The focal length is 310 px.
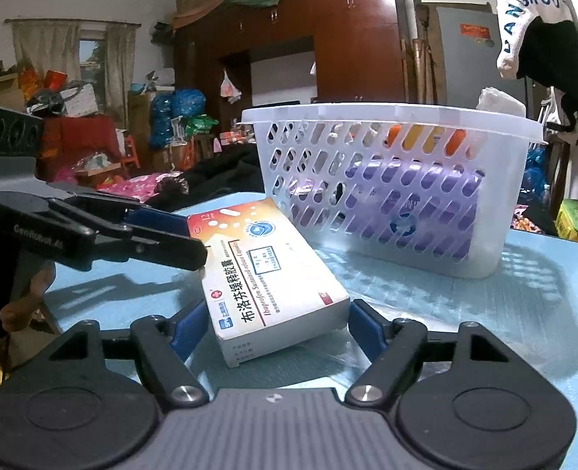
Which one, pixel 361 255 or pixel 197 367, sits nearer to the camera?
pixel 197 367

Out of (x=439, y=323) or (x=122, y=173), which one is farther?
(x=122, y=173)

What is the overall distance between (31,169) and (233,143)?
3.174m

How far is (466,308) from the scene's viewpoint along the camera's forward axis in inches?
7.29

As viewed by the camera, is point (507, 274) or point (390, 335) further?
point (507, 274)

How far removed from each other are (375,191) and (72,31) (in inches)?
161.59

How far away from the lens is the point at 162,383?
0.196ft

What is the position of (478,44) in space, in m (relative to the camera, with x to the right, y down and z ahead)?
(1.656, -1.623, 1.878)

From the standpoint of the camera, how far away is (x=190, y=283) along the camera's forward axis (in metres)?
0.233

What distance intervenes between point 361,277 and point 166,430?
0.208 meters

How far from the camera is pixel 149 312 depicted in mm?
193

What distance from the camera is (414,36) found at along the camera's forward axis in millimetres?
2305

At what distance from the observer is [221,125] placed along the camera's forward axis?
10.453ft

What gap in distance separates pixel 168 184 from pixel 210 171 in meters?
0.247

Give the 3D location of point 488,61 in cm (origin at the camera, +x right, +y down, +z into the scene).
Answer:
(173.0, -147.3, 189.2)

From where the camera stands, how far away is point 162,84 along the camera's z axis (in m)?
3.286

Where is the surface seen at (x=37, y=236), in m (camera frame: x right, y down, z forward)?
(-0.130, 0.001, 0.120)

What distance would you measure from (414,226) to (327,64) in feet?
8.606

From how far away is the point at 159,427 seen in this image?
1.80 inches

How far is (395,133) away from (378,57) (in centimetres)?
245.9

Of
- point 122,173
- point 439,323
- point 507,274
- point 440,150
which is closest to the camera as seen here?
point 439,323

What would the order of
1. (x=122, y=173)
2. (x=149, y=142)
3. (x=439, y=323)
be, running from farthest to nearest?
(x=149, y=142) → (x=122, y=173) → (x=439, y=323)

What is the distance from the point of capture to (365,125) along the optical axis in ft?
0.722
